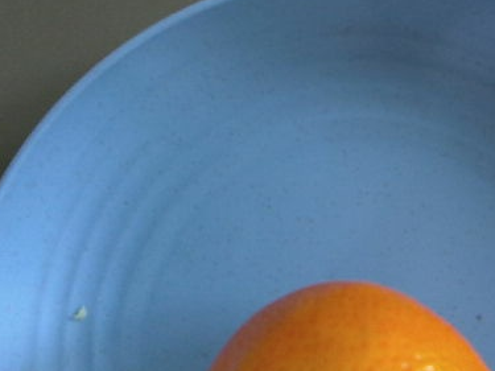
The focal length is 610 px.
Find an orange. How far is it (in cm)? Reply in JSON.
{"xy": [335, 349], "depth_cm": 11.8}
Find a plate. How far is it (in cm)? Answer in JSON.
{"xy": [432, 135], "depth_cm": 18.5}
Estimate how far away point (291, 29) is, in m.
0.176
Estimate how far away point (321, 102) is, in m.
0.186
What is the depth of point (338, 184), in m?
0.188
